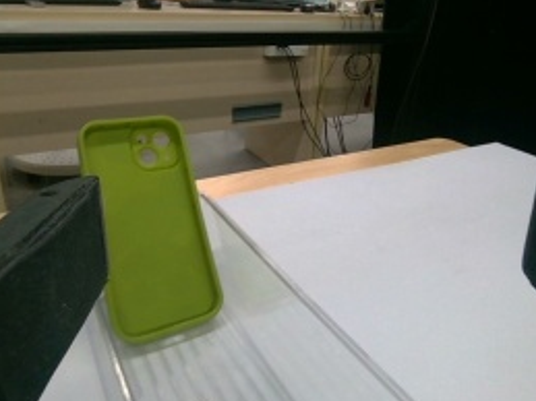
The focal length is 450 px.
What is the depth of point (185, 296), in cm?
31.1
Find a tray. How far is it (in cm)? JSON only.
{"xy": [282, 352], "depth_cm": 29.5}
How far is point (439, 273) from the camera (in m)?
0.386
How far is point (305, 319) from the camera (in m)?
0.325
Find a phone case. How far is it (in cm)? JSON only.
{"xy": [150, 228], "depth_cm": 31.7}
